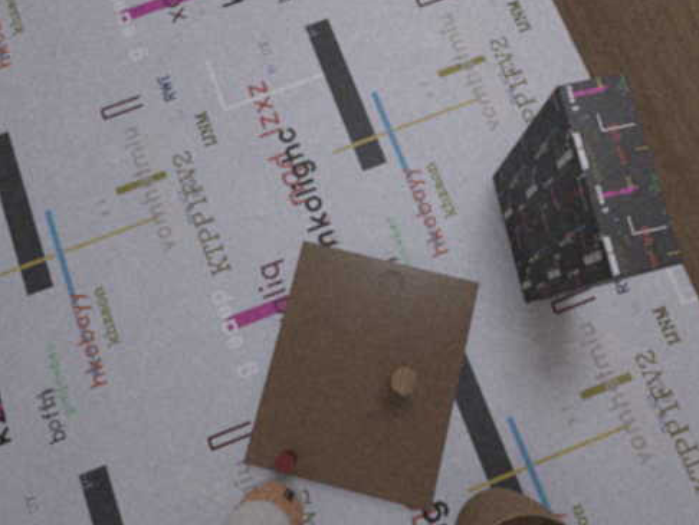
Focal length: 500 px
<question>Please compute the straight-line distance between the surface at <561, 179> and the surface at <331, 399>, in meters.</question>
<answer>0.255</answer>
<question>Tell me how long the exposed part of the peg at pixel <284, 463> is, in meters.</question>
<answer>0.019</answer>
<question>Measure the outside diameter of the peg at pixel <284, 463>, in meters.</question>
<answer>0.015</answer>
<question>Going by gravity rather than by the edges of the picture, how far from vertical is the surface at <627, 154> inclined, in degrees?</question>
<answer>90</answer>
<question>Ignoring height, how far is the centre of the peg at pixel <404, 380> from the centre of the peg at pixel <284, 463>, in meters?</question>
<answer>0.117</answer>
